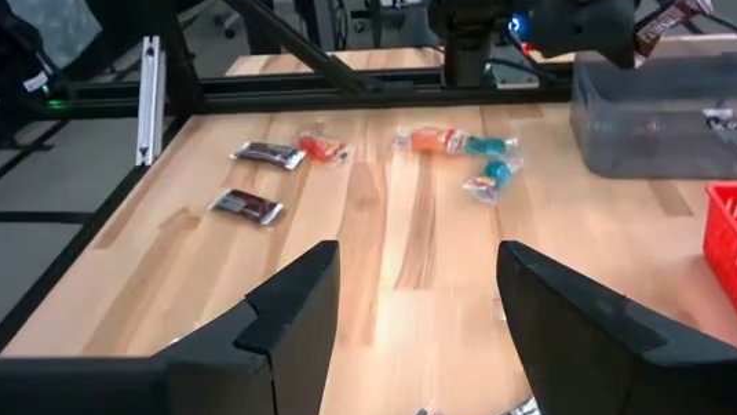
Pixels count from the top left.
The surface at (391, 259) is less than 10 inches from camera, true? (Y/N)
=> N
Work out how far the surface at (365, 280) is from the camera's viewpoint. [inches]
=> 13.9 inches
What is the distance between the camera and the surface at (112, 86)? [inches]
=> 25.6 inches
Depth estimate for the surface at (66, 306), please. [inches]
=> 14.4 inches
Depth estimate for the surface at (593, 137), please. [inches]
=> 15.7 inches
What's the camera's distance to the surface at (88, 338)? [inches]
=> 13.4 inches
How far into the scene is the surface at (182, 211), counting from the camera? [inches]
=> 17.4 inches
